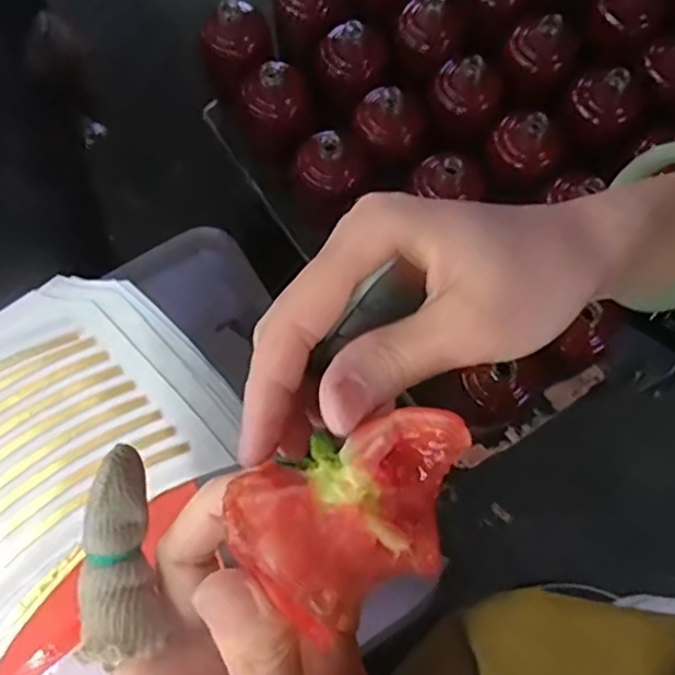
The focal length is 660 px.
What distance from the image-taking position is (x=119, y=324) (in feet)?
1.356

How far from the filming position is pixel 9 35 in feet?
4.281

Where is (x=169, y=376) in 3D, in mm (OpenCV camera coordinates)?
(-103, 24, 404)

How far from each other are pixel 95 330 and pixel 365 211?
0.263 metres

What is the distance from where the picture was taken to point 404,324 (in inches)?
8.19

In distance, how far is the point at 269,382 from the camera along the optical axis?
19.9cm

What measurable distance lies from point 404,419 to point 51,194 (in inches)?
39.05

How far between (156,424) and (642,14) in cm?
72.2

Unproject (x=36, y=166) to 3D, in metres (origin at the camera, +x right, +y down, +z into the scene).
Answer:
(-0.470, -0.267, 1.024)

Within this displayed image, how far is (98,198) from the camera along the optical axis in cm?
110.8

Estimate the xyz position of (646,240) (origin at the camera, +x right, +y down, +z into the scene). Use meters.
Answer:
(0.112, -0.035, 0.239)

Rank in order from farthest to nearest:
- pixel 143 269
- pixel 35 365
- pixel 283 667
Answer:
pixel 143 269
pixel 35 365
pixel 283 667

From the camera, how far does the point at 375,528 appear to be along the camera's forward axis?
0.600 ft

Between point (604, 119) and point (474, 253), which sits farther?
point (604, 119)

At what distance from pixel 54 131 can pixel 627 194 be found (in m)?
1.058

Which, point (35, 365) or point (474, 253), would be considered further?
point (35, 365)

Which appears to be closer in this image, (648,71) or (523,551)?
(648,71)

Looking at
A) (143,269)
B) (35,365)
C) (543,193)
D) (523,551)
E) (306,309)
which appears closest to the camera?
(306,309)

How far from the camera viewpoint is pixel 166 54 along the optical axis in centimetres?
127.2

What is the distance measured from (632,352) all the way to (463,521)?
0.835m

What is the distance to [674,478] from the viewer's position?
4.745ft

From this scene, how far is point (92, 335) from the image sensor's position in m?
0.410

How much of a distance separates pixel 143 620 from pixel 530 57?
2.442 ft
